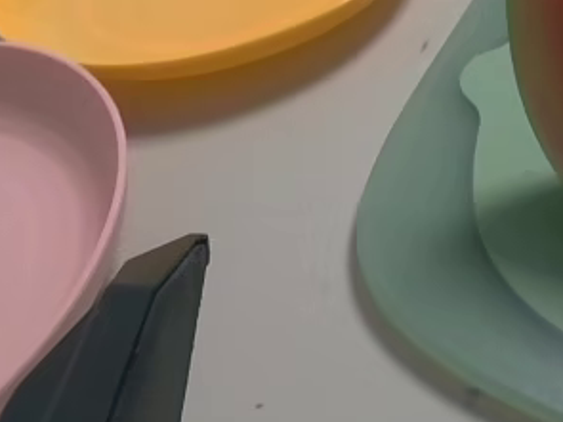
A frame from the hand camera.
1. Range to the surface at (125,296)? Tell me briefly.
The surface at (125,296) lies at roughly 4.0 inches from the camera.
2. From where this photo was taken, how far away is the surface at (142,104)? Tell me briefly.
From where the picture was taken, the surface at (142,104) is about 10.5 inches away.
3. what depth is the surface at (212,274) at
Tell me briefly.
Measured from the camera, the surface at (212,274) is 8.0 inches away.
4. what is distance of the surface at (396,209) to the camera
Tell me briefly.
The camera is separated from the surface at (396,209) by 7.9 inches.
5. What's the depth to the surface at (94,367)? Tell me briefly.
The range from the camera to the surface at (94,367) is 3.5 inches.
